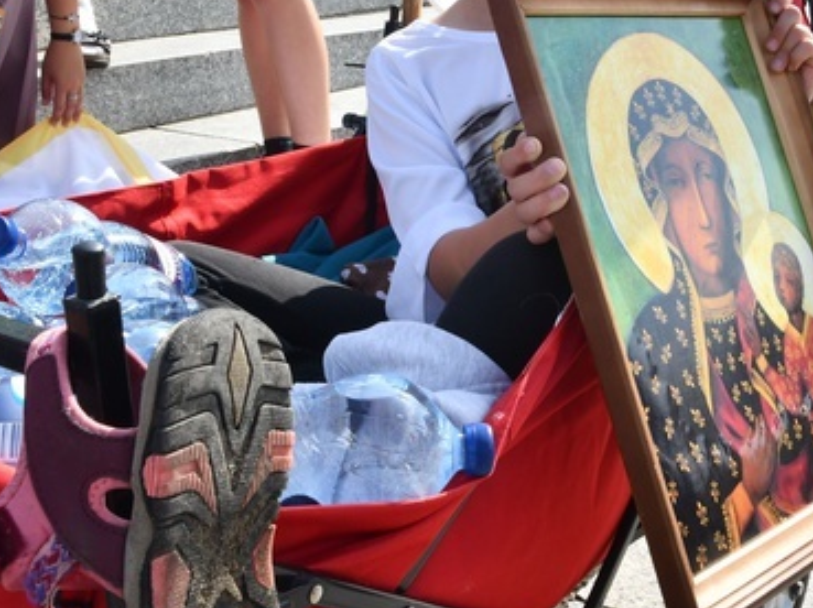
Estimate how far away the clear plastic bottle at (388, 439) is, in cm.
148.0
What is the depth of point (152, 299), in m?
2.06
